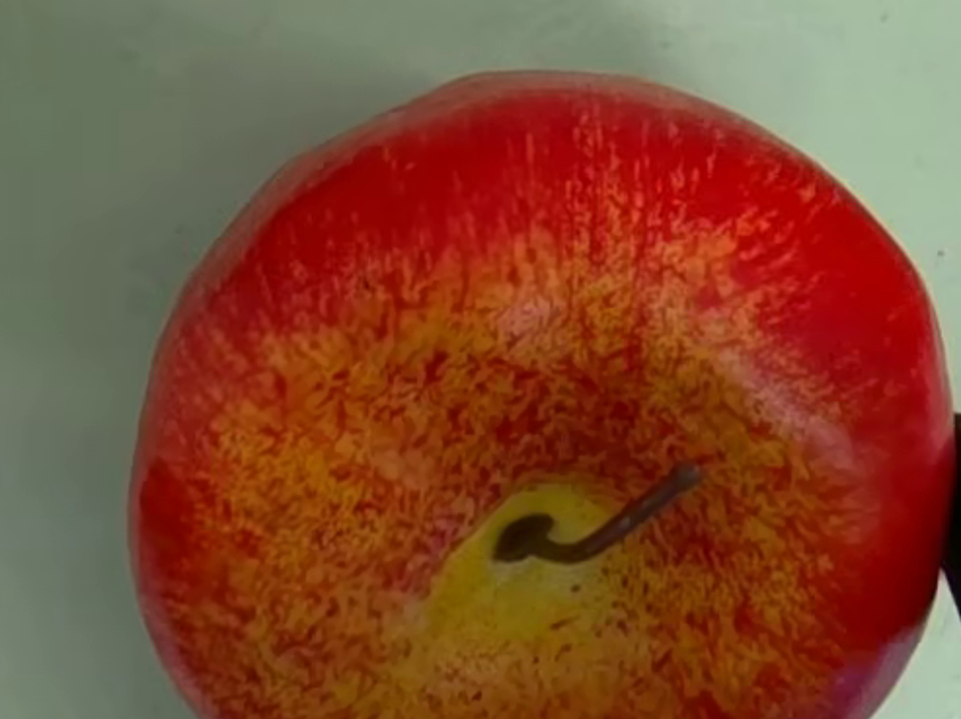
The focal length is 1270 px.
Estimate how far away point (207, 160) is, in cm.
16.0
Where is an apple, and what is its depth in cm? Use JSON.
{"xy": [542, 470], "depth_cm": 10.4}
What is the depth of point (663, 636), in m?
0.11
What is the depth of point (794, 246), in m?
0.10
